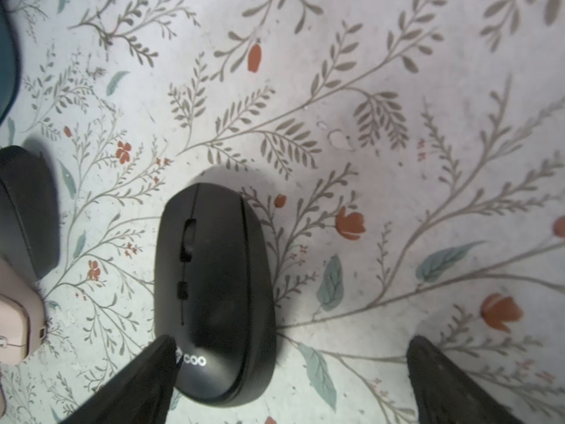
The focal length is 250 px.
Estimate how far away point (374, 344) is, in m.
0.105
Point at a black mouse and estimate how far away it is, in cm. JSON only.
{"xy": [213, 286], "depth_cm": 10.3}
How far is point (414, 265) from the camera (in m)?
0.097
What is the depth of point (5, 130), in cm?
22.0
